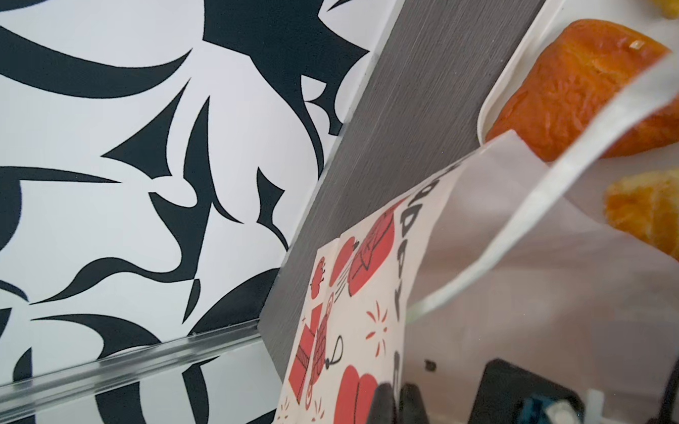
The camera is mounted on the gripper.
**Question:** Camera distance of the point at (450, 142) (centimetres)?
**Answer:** I'd say 32.9 centimetres.

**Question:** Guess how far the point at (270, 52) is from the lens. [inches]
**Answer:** 15.3 inches or so.

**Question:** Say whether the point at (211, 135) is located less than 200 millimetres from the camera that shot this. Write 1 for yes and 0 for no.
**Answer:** 0

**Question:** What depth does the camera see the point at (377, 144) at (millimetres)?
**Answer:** Roughly 410 millimetres from the viewpoint.

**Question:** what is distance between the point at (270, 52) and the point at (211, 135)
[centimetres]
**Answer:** approx 11.2 centimetres

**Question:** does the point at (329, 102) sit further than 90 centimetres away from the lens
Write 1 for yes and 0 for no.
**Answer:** 0

